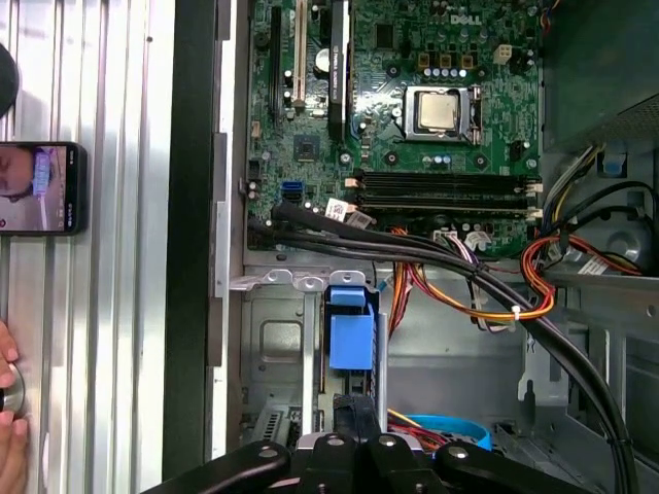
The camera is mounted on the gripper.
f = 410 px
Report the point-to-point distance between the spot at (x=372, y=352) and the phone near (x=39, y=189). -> Estimated: 31.7 centimetres.
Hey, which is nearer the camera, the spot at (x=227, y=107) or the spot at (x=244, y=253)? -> The spot at (x=227, y=107) is closest.
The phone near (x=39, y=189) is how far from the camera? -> That's 33.9 centimetres.
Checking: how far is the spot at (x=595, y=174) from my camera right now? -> Approximately 34.9 centimetres.
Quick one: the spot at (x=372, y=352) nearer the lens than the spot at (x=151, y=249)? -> yes
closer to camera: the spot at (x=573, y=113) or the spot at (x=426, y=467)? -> The closer one is the spot at (x=426, y=467).
